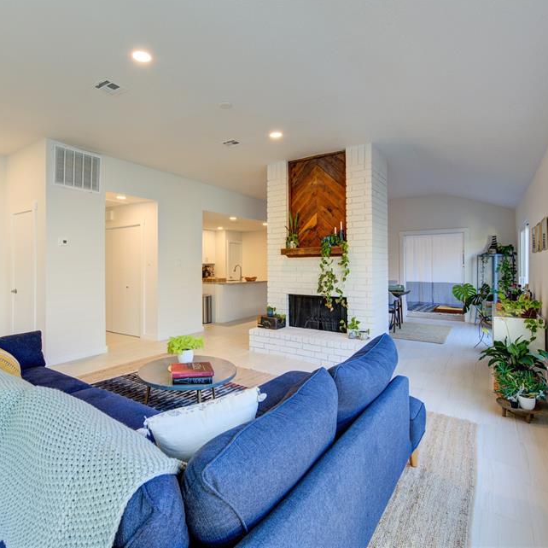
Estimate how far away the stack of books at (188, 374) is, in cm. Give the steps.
Opposite edges: (169, 373), (213, 373)
Real size ≈ 32.9 cm
Size in pixels = 213 − 169 = 44 px
Focal length ≈ 350 px
Distance = focal length × real size / size in pixels = 350 × 32.9 / 44 = 261.7 cm
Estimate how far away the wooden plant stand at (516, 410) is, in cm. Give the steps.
Opposite edges: (498, 405), (543, 410)
Real size ≈ 36.6 cm
Size in pixels = √((543 − 498)² + (410 − 405)²) = 45 px
Distance = focal length × real size / size in pixels = 350 × 36.6 / 45 = 284.7 cm
